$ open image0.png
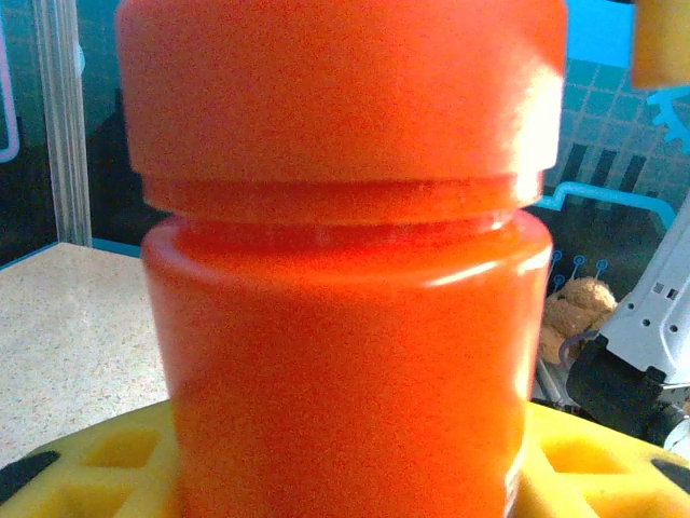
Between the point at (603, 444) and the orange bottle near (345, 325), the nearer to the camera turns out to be the orange bottle near (345, 325).
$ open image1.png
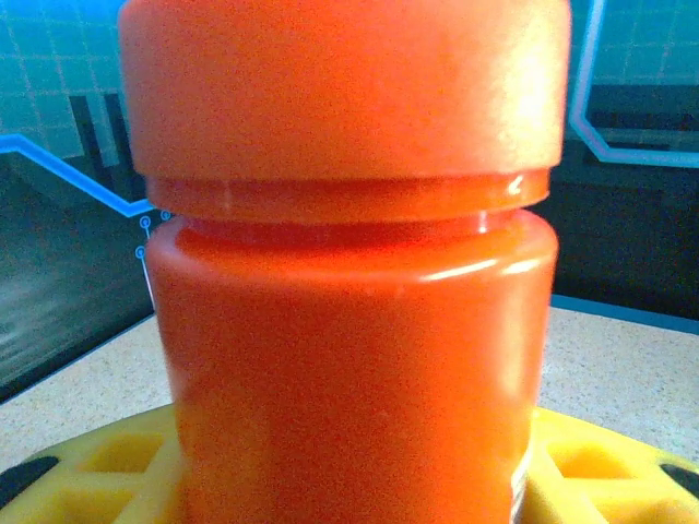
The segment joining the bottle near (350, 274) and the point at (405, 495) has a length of 2.8 cm.
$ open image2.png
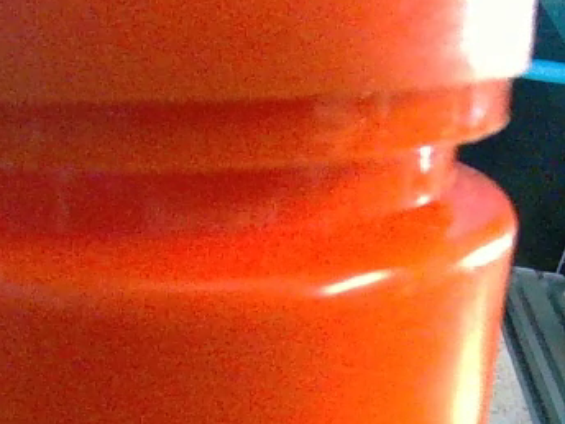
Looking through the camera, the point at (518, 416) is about 49.9 cm away.
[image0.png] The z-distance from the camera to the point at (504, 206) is 4.8 cm.
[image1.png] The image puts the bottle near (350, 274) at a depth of 4.3 cm.
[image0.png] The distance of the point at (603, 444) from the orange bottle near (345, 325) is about 5.1 cm.
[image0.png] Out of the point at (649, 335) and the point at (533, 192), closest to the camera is the point at (533, 192).
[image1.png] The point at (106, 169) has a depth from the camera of 53.7 cm.
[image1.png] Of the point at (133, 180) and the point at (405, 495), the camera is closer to the point at (405, 495).
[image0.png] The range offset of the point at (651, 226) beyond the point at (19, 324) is 13.7 cm.
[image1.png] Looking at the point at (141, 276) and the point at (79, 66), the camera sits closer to the point at (79, 66).
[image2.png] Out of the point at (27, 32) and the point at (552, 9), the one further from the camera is the point at (552, 9).
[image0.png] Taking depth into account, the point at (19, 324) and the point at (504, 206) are 60.6 cm apart.
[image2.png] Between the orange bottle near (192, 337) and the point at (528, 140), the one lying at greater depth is the point at (528, 140).
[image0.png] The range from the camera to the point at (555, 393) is 53.3 cm.
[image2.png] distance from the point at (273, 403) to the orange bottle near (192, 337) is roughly 0.8 cm
